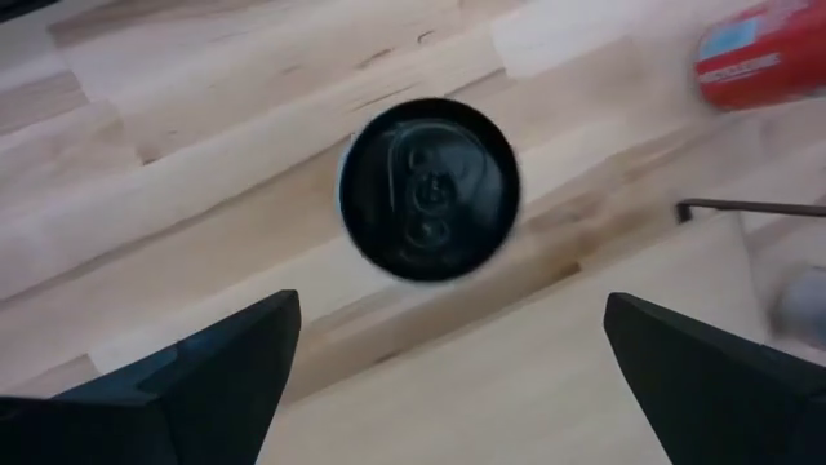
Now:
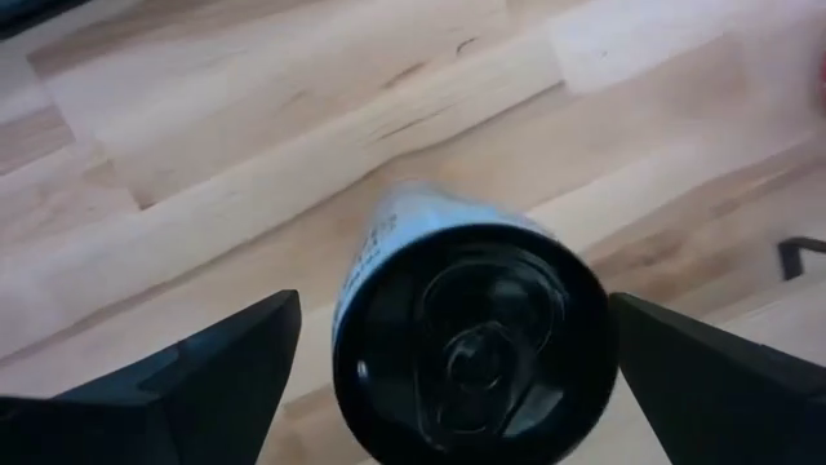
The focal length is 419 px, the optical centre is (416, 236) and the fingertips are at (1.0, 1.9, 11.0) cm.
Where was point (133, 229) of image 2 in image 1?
[136, 180]
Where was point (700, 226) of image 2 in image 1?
[614, 190]
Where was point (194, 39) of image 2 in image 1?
[201, 20]
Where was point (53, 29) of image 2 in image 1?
[74, 4]
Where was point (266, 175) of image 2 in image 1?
[258, 136]
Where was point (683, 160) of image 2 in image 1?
[599, 135]
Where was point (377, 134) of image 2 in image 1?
[353, 105]
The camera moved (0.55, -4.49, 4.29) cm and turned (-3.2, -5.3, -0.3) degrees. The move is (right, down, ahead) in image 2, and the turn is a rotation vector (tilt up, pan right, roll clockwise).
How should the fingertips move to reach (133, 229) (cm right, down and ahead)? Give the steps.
Match in image 1: (136, 180)
Lens distortion: small
Without the rotation = (136, 180) rotated by (3.2, 5.3, 0.3) degrees = (187, 158)
Disparity in y = 158 − 229 = -71 px
Pixels from centre = 158 − 236 = -78 px
Depth = (focal length × move down − pixels from centre × move ahead) / disparity = (419 × (-4.49) − (-78) × 4.29) / (-71) = (-1881.31 − (-334.62)) / (-71) = -1546.69 / (-71) = 21.8 cm
Right of the camera = (x − centre x) × depth / focal length = (133 − 416) × 21.8 / 419 = -14.7 cm
Down from the camera = (y − centre y) × depth / focal length = (229 − 236) × 21.8 / 419 = -0.4 cm
Offset = (right, down, depth) − fingertips = (-14.7, -0.4, 21.8) − (1.0, 1.9, 11.0) = (-15.7, -2.3, 10.8) cm
Is that point where the fingertips would close? no
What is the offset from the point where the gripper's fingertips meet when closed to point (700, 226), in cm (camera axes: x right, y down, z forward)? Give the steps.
Match in image 1: (614, 190)
Lens distortion: small
Without the rotation = (614, 190) rotated by (3.2, 5.3, 0.3) degrees = (666, 164)
Disparity in y = 164 − 226 = -62 px
Pixels from centre = 164 − 236 = -72 px
Depth = (focal length × move down − pixels from centre × move ahead) / disparity = (419 × (-4.49) − (-72) × 4.29) / (-62) = (-1881.31 − (-308.88)) / (-62) = -1572.43 / (-62) = 25.4 cm
Right of the camera ≈ 17.4 cm
Down from the camera ≈ -0.6 cm
Offset = (right, down, depth) − fingertips = (17.4, -0.6, 25.4) − (1.0, 1.9, 11.0) = (16.4, -2.5, 14.4) cm
Is that point where the fingertips would close? no
